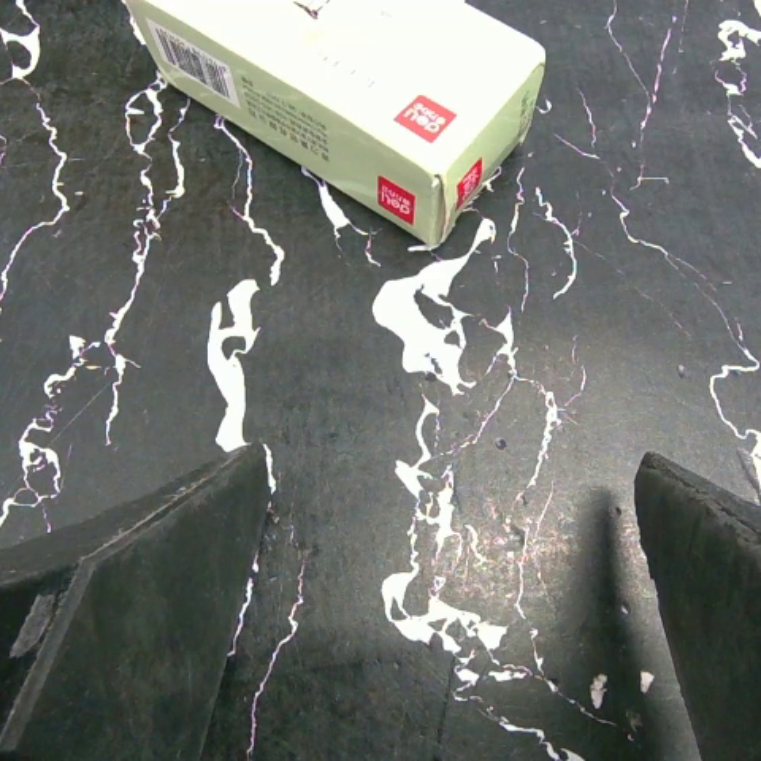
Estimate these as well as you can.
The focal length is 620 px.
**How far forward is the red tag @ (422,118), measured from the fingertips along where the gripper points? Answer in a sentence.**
Looking down the gripper's axis, the fingertips are behind the red tag @ (422,118) by 3.0 inches.

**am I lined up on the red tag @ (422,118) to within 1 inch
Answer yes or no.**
no

